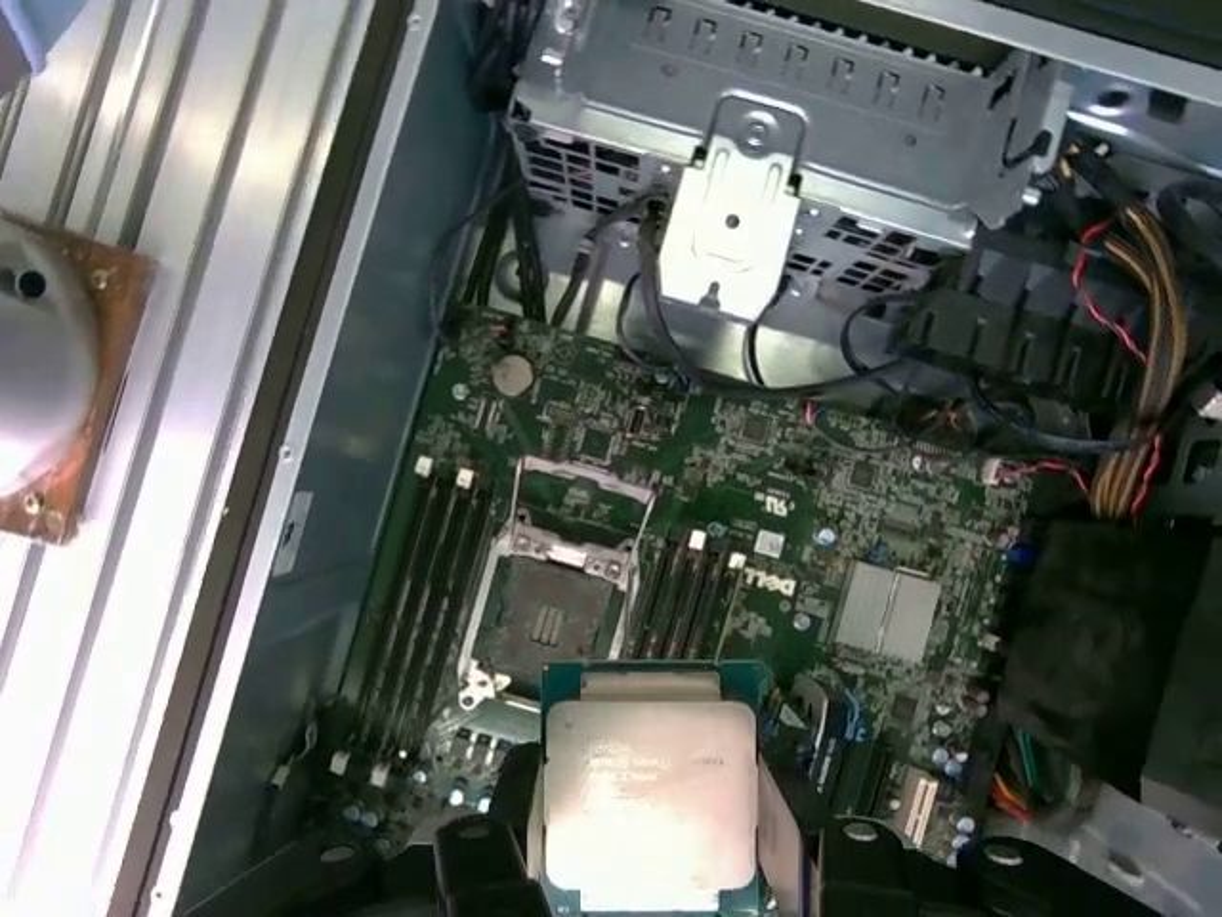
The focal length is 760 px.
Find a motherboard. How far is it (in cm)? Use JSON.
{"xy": [592, 507], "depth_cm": 37.8}
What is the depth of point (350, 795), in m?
0.37
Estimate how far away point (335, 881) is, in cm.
9.5
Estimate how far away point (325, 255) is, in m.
0.23
